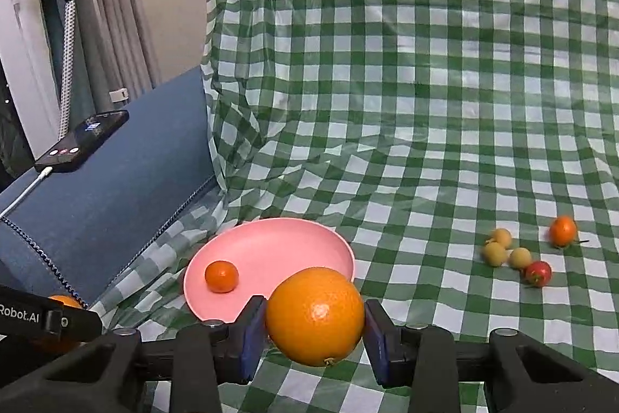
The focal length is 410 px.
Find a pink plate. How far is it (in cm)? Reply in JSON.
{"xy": [264, 249], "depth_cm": 51.3}
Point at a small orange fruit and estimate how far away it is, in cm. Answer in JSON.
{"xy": [222, 275], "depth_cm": 44.3}
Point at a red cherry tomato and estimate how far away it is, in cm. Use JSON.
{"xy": [537, 273], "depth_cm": 40.1}
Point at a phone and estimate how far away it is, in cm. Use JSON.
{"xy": [75, 146], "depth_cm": 45.3}
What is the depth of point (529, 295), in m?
0.402
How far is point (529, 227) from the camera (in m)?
0.497
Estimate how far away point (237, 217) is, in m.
0.563
